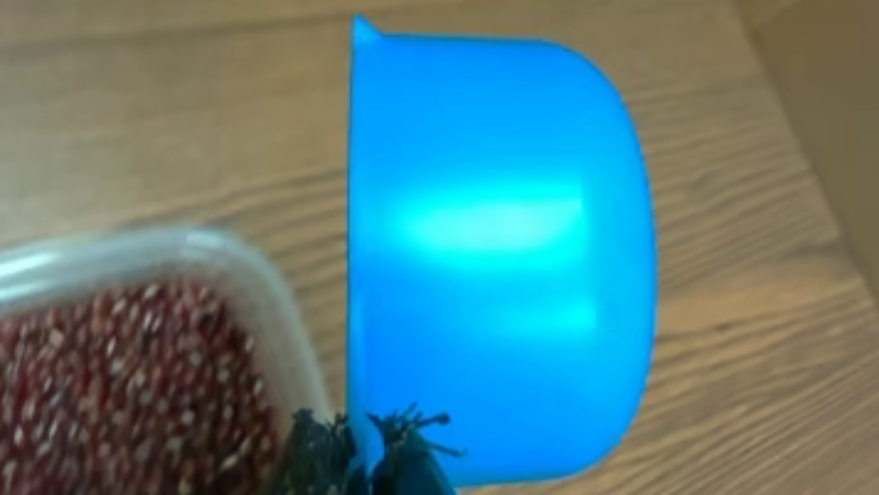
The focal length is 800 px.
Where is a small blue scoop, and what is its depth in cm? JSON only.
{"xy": [501, 254], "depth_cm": 11.2}
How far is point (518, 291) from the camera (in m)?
0.112
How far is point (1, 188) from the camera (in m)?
0.322
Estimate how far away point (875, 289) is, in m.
0.527
